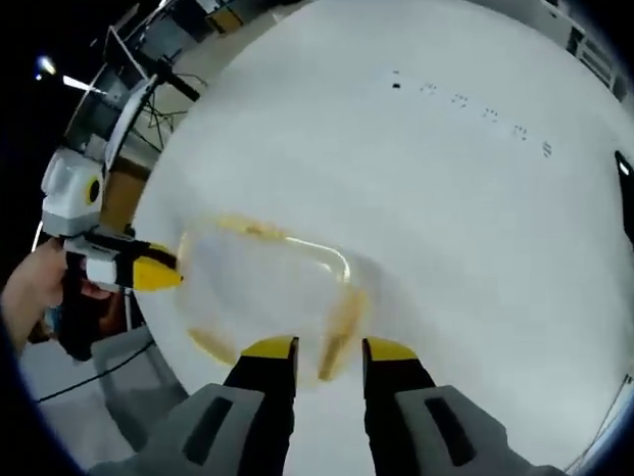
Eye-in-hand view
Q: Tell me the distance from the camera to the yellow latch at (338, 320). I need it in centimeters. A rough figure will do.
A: 19
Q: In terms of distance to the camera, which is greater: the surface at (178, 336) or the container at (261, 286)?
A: surface at (178, 336)
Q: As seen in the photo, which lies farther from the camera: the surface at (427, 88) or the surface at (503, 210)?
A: surface at (427, 88)
